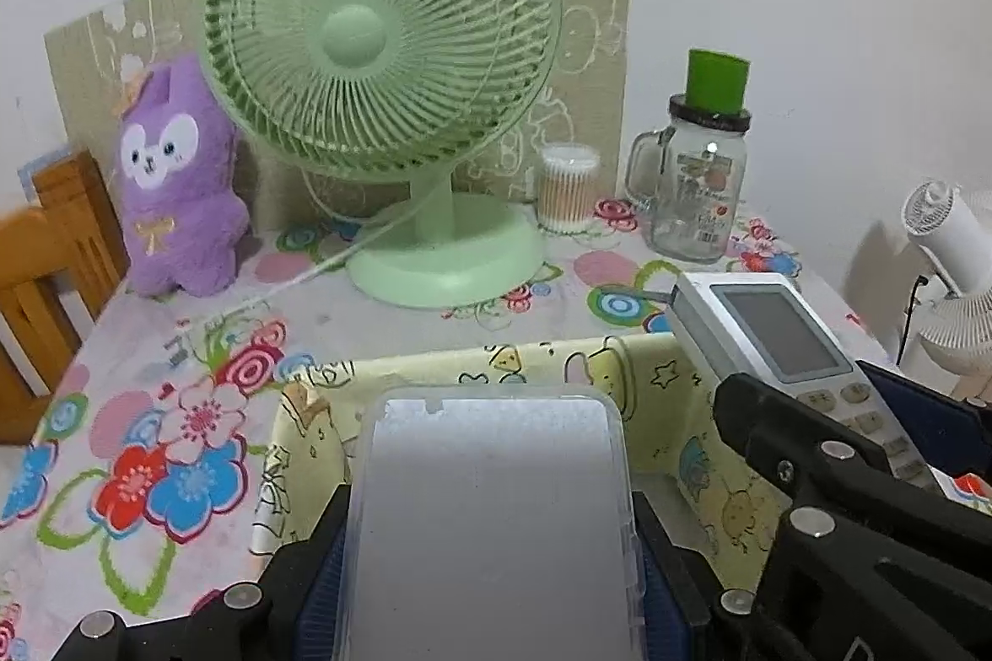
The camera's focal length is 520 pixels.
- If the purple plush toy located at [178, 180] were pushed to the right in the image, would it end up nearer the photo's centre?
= yes
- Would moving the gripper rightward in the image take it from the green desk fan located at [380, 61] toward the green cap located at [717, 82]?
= yes
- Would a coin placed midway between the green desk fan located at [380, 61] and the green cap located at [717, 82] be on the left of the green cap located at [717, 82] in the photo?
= yes
